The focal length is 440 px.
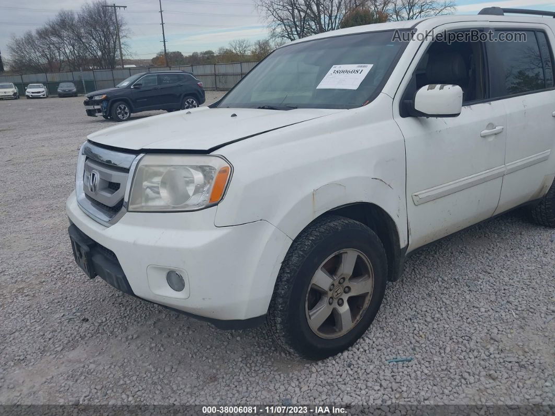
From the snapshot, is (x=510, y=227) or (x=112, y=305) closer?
(x=112, y=305)

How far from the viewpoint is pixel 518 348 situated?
2.43 meters

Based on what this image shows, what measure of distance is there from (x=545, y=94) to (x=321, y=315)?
2.65 metres

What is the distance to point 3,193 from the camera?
6168 mm

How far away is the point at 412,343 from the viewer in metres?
2.53

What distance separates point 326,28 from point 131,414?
39.5 m

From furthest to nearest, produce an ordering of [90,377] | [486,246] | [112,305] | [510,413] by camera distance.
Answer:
[486,246] → [112,305] → [90,377] → [510,413]

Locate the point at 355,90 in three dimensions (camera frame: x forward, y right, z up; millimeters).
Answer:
(2631, 465, 702)

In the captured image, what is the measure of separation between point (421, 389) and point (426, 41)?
2.03m

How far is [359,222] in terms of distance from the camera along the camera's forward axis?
7.80 feet

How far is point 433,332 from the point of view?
2615 millimetres

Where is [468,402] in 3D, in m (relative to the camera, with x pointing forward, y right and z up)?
(2.07, 0.90, -0.92)

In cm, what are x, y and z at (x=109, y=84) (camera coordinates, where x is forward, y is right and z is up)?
(4081, -1557, 1147)

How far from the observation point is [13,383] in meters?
2.34

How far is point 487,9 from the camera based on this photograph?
3568mm

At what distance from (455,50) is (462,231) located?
1285 millimetres

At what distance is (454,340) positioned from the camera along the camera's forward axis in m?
2.52

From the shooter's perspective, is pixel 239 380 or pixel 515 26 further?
pixel 515 26

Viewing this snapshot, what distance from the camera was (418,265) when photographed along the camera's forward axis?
11.4 feet

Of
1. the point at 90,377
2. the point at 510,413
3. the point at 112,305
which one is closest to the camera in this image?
the point at 510,413

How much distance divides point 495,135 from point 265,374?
2.17m

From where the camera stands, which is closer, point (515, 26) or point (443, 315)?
point (443, 315)

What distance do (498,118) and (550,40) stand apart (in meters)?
1.24
